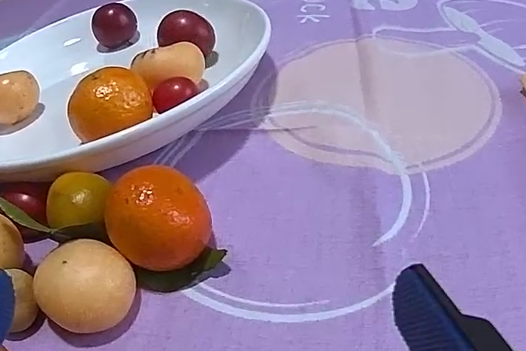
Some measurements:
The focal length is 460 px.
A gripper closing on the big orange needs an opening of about 4.8 cm.
